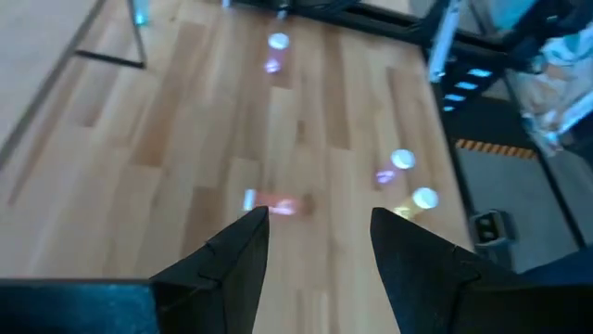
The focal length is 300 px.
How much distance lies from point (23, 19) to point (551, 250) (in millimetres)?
2112

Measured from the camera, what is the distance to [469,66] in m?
0.687

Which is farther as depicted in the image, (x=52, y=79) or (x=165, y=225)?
(x=165, y=225)

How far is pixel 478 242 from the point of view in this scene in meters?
0.428

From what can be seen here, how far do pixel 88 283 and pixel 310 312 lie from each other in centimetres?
34.9

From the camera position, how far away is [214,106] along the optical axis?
1.457 feet

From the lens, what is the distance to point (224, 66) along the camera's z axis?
0.486 m

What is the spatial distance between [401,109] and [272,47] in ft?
0.831

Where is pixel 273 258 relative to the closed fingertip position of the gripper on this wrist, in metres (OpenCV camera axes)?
(-0.040, 0.089, 0.255)

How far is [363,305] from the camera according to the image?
365mm

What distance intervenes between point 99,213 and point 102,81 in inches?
7.81

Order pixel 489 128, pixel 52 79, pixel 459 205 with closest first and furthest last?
pixel 52 79 < pixel 459 205 < pixel 489 128

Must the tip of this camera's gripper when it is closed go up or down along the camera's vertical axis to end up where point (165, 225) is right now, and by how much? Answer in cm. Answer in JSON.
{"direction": "down", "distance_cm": 4.7}

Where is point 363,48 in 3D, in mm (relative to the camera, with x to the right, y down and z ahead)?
(131, -242, 600)

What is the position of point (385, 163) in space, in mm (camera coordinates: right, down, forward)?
(138, -9, 475)

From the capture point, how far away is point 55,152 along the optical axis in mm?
355

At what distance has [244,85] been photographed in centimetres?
47.7

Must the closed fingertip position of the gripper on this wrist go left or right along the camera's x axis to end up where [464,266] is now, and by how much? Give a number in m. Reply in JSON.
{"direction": "right", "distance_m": 0.026}

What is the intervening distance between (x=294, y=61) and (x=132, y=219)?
0.361 m

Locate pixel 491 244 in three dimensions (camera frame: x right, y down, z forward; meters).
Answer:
(0.267, 0.103, 0.410)

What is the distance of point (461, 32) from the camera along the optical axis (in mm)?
675

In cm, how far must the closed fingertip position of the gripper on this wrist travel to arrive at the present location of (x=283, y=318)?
27.2

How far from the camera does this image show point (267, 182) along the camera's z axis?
1.341 ft

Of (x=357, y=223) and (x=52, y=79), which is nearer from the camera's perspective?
(x=52, y=79)

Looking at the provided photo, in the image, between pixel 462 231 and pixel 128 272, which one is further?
pixel 462 231

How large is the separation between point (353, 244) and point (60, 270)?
0.330m

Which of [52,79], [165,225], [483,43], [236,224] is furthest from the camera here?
[483,43]
